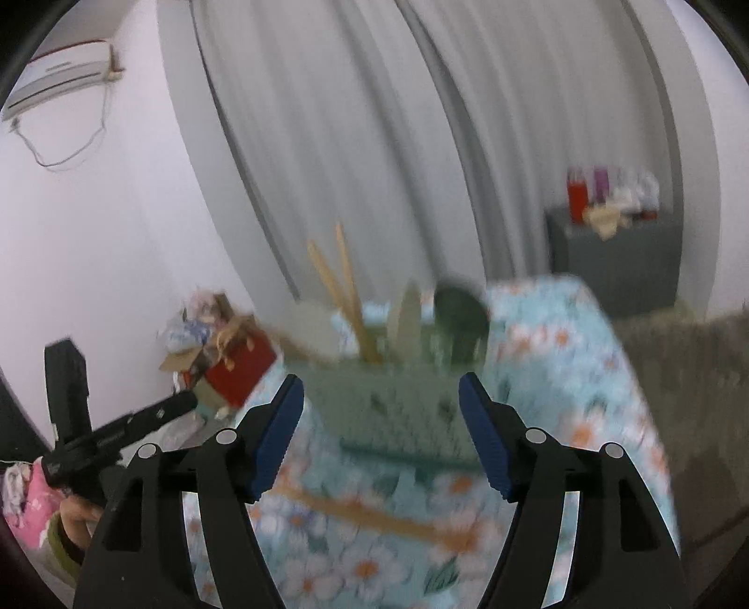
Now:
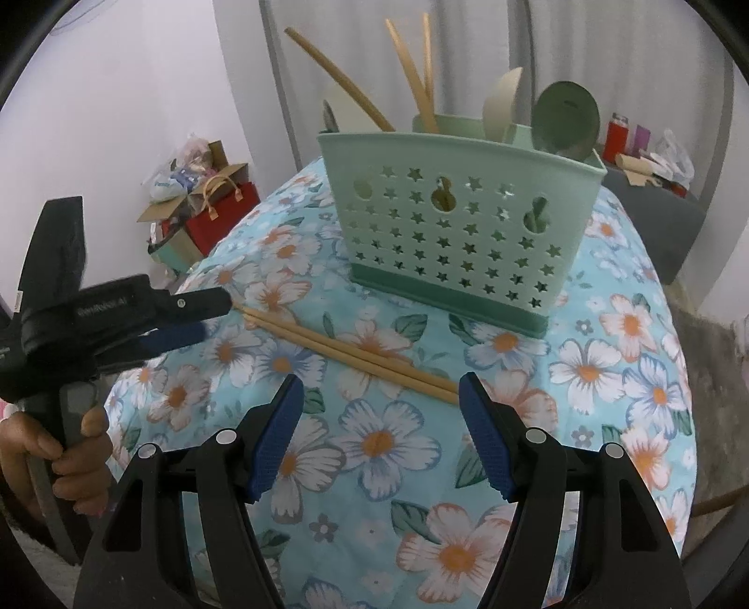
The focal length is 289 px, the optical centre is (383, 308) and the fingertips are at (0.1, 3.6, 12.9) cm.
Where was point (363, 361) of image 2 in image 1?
[352, 515]
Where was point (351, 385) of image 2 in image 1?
[346, 532]
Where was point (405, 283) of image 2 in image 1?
[379, 451]
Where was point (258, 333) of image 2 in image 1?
[277, 499]
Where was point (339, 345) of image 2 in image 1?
[334, 505]
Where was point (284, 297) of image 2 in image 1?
[292, 471]
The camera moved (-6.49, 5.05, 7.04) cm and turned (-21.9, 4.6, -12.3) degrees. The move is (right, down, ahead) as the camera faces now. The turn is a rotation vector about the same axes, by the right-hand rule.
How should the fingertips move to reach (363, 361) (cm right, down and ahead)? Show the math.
Match in image 1: (352, 515)
Lens distortion: too large to triangulate
Depth by eye: about 19.6 cm
Right of the camera = (x - centre x) * depth / focal length = (363 - 383) * 19.6 / 289 = -1.4 cm
Down from the camera = (y - centre y) * depth / focal length = (361 - 308) * 19.6 / 289 = 3.6 cm
Offset = (right, down, depth) - fingertips = (-1.4, 3.6, 19.6) - (0.1, 3.6, 12.9) = (-1.5, 0.0, 6.7) cm
Between the fingers? no
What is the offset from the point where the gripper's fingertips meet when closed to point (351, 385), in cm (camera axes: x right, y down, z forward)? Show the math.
Match in image 1: (346, 532)
Lens distortion: too large to triangulate
Depth by eye: about 18.7 cm
Right of the camera = (x - centre x) * depth / focal length = (351 - 383) * 18.7 / 289 = -2.1 cm
Down from the camera = (y - centre y) * depth / focal length = (385 - 308) * 18.7 / 289 = 5.0 cm
Offset = (right, down, depth) - fingertips = (-2.1, 5.0, 18.7) - (0.1, 3.6, 12.9) = (-2.2, 1.4, 5.8) cm
Between the fingers? no
